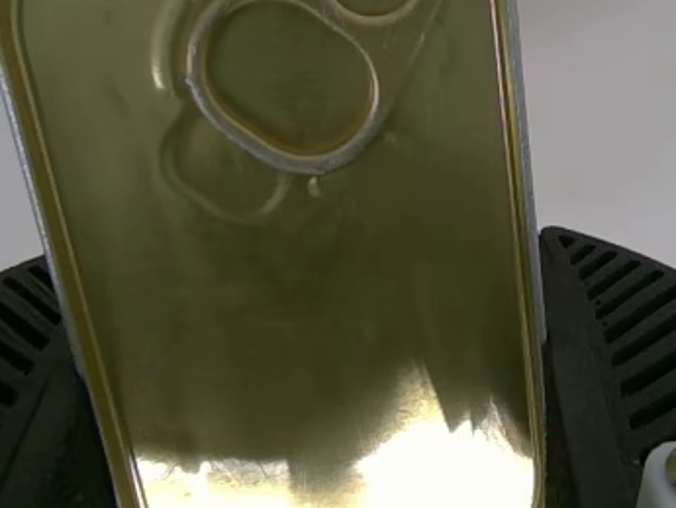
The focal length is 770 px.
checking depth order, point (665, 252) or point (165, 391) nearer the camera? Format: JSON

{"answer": "point (165, 391)"}

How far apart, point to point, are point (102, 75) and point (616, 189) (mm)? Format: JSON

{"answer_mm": 163}

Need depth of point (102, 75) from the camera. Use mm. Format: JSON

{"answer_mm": 82}

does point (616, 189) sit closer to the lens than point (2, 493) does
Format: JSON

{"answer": false}

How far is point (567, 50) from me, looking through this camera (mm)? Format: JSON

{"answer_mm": 200}

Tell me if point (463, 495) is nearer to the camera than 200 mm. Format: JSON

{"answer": true}

